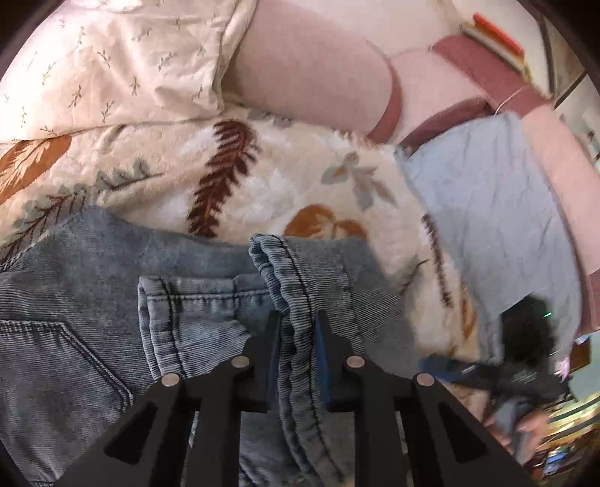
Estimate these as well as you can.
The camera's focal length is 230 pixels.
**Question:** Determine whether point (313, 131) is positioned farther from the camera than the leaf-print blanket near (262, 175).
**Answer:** Yes.

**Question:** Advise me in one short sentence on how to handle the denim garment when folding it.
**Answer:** Grip the fabric firmly by an edge and lay it flat, smoothing out wrinkles as you fold.

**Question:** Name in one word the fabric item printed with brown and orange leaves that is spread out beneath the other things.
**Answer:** Blanket

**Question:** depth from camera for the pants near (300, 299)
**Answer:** 131 millimeters.

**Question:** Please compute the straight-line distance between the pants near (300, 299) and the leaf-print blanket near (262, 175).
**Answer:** 161 millimeters.

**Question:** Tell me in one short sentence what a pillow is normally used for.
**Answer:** A pillow is normally used to support the head while resting or sleeping.

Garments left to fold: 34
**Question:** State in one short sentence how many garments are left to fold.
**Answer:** There are 34 garments left to fold.

